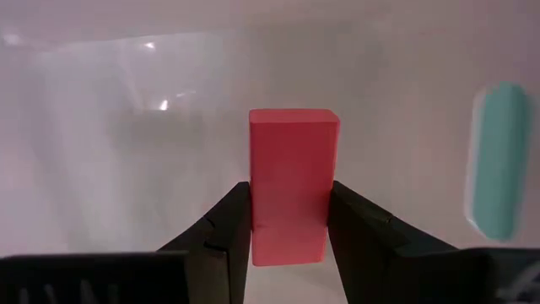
Measured from the camera, the red brick seen at [290, 182] is 91 mm away.
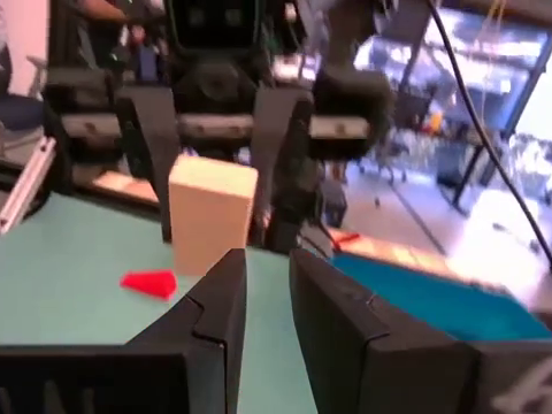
Measured from the camera, the spot at [455, 278] is 647 mm away.
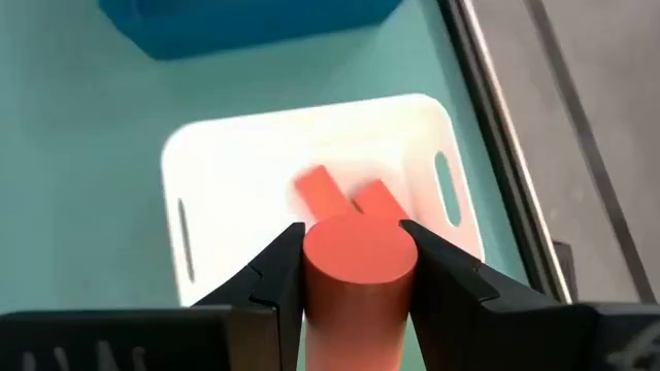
Measured from the camera, the spot at [459, 236] is 248 mm away.
